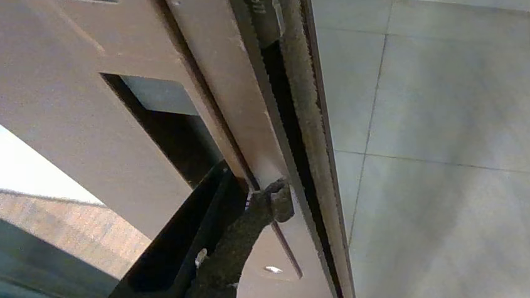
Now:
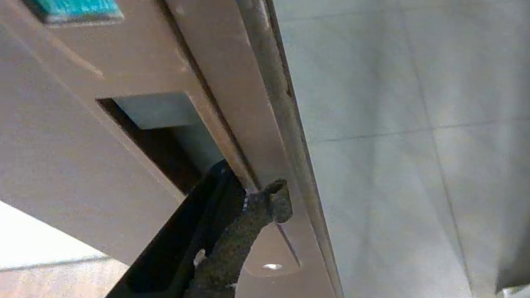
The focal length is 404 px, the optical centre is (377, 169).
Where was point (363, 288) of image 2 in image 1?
out of view
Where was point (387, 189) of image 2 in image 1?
[487, 225]
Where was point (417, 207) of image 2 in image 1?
[514, 250]
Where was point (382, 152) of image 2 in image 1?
[488, 186]
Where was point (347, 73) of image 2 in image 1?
[466, 100]
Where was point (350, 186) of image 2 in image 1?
[450, 212]
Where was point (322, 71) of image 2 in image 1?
[442, 93]
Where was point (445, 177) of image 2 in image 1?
out of view
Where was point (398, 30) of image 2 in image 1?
[526, 68]
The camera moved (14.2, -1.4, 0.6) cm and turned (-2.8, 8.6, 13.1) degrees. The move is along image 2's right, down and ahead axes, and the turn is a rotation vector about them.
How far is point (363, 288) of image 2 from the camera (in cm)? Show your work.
In image 1: out of view, so can't triangulate
Depth by eye ≈ 117.4 cm
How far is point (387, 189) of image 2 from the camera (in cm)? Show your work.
In image 1: (487, 225)
Lens distortion: small
With the camera's turn undone = (487, 225) rotated by (2.8, -8.6, -13.1) degrees = (431, 185)
Disparity in x = 431 - 387 = 44 px
Pixels from centre = 431 - 377 = 54 px
Depth = (focal length × move right - pixels from centre × move ahead) / disparity = (404 × 14.2 - 54 × 0.6) / 44 = (5736.8 - 32.4) / 44 = 5704.4 / 44 = 129.6 cm
